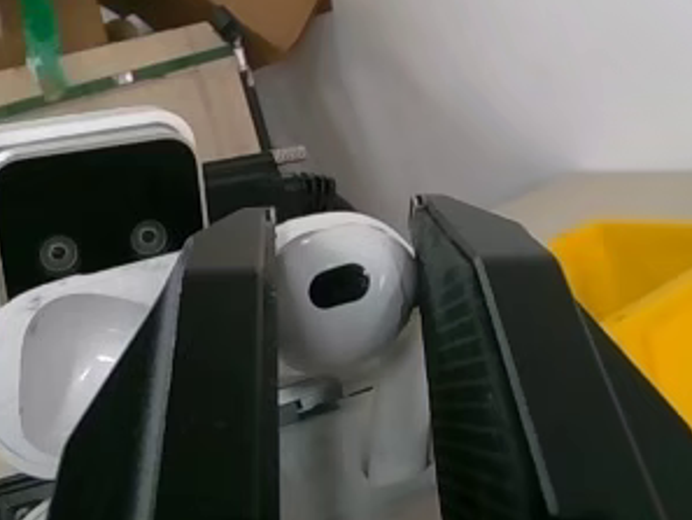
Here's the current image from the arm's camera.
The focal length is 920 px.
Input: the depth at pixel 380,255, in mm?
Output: 97 mm.
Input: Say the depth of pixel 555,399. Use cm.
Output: 6.6 cm, roughly.
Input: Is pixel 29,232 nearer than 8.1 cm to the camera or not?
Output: No.
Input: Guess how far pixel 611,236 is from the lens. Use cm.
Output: Approximately 59.7 cm.
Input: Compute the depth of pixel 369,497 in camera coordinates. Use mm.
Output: 114 mm from the camera.
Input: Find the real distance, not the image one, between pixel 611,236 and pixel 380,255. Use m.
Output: Around 0.526 m, point to point.
